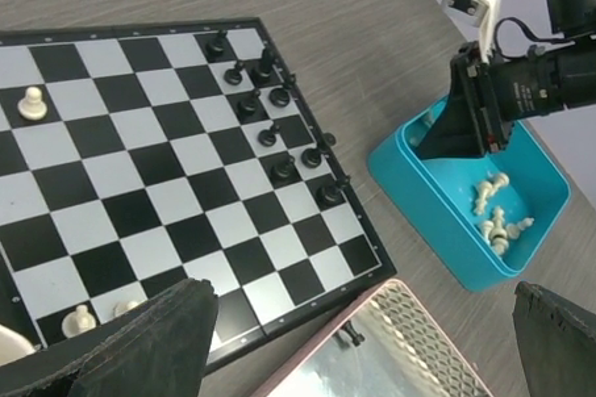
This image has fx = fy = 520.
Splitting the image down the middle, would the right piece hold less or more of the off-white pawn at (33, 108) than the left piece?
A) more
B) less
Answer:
B) less
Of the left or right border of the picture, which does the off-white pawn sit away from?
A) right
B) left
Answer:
A) right
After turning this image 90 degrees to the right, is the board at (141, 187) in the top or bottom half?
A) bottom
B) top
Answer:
B) top
